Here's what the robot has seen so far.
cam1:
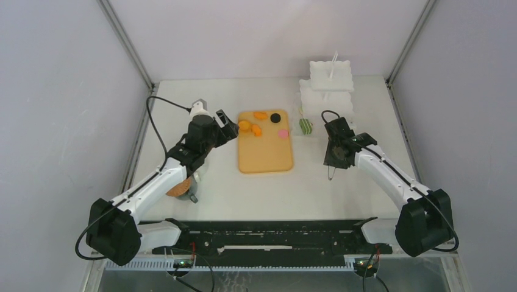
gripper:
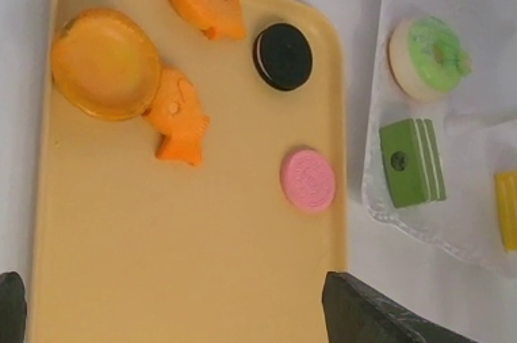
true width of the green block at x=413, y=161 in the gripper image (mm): 41
